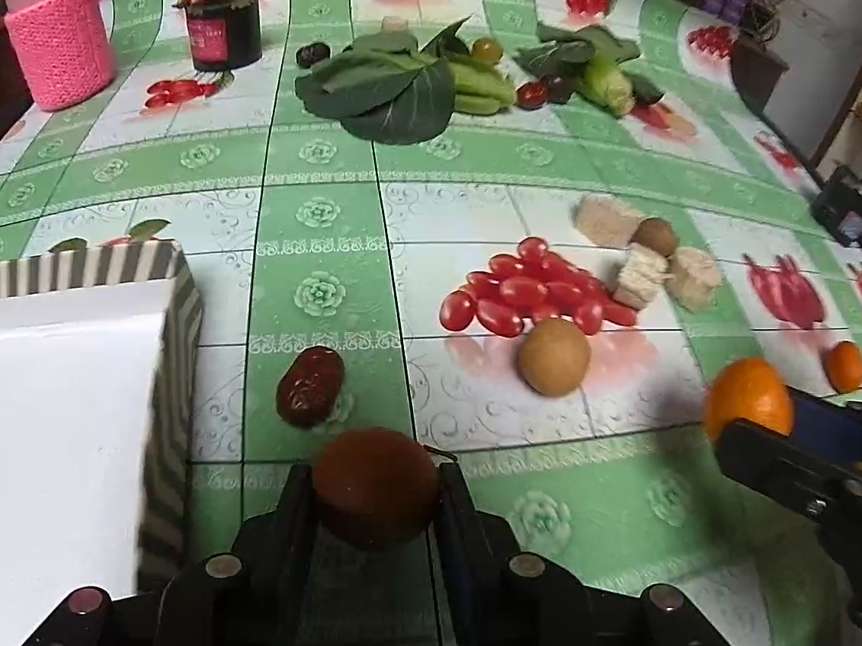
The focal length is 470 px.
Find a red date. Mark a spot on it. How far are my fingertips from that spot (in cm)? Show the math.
Where the fingertips would meet: pixel (373, 478), depth ≈ 13.1 cm
Red date: pixel (309, 387), depth ≈ 15.1 cm
Ahead = object depth - fingertip depth = 15.1 - 13.1 = 2.0 cm
Right of the fingertips ≈ -2.1 cm
Down from the fingertips ≈ -2.5 cm
Total distance = √(ahead² + right² + down²) = √(2.0² + (-2.1)² + (-2.5)²) = 3.8 cm
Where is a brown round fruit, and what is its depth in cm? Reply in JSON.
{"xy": [553, 356], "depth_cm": 15.2}
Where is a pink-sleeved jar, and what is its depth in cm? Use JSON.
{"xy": [56, 29], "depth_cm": 22.1}
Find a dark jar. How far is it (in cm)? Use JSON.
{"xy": [223, 21], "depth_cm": 26.4}
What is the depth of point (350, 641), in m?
0.120
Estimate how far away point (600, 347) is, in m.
0.179
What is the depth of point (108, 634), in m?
0.059
